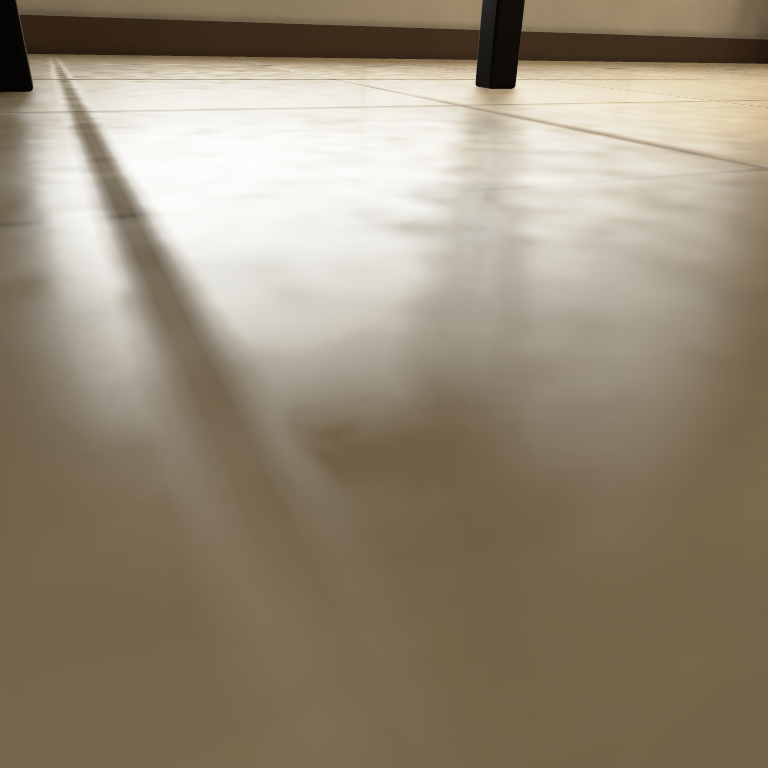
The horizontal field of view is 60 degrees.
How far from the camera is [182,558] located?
156 mm

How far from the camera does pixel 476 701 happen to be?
125 mm

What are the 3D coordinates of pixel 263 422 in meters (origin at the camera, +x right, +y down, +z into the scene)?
(-0.038, 0.012, 0.211)

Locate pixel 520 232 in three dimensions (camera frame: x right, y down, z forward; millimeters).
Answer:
(86, -95, 421)

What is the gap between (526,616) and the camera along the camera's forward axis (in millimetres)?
144

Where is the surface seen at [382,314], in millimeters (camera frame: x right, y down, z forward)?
(-1, -31, 294)

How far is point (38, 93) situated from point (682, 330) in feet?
3.877

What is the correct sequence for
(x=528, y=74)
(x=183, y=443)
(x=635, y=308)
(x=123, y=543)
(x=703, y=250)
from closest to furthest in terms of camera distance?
(x=123, y=543), (x=183, y=443), (x=635, y=308), (x=703, y=250), (x=528, y=74)

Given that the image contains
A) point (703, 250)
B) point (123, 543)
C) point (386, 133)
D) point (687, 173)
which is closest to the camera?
point (123, 543)

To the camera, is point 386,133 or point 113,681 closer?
point 113,681

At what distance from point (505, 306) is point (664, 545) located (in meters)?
0.161

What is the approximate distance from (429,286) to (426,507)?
17.2 cm

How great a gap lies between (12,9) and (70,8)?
1552 mm

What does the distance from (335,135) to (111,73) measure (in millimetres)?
1097

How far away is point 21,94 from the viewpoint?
1.094 m

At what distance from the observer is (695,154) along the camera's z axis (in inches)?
28.61

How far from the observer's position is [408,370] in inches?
9.69

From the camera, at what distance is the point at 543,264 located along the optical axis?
0.364m

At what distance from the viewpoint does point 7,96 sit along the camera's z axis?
1060 millimetres

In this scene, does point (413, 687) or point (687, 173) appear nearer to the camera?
point (413, 687)

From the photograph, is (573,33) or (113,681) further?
(573,33)

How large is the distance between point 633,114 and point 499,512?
3.576 feet

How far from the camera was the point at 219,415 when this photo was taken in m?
0.214
